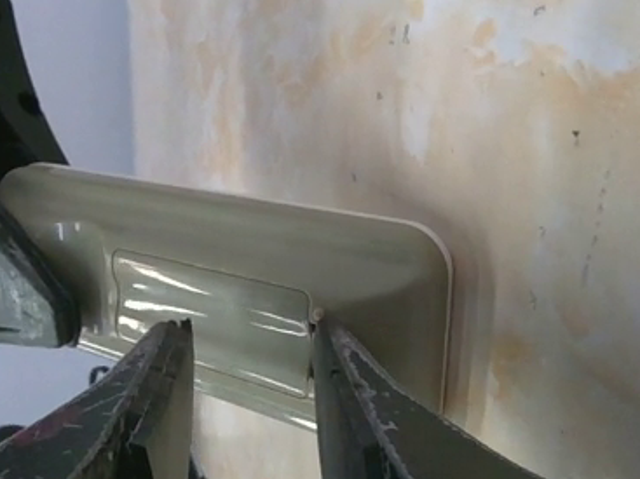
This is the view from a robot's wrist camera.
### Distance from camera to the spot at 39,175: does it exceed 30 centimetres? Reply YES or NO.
NO

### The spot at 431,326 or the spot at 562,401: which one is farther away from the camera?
The spot at 431,326

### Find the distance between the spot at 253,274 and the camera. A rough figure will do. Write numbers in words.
Sixteen centimetres

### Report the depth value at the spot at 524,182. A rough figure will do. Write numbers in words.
Thirteen centimetres

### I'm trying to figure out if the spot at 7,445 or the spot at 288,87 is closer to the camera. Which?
The spot at 7,445

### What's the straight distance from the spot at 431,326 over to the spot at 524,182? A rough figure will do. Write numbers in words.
Four centimetres

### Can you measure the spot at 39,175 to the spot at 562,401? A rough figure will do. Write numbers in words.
Fourteen centimetres

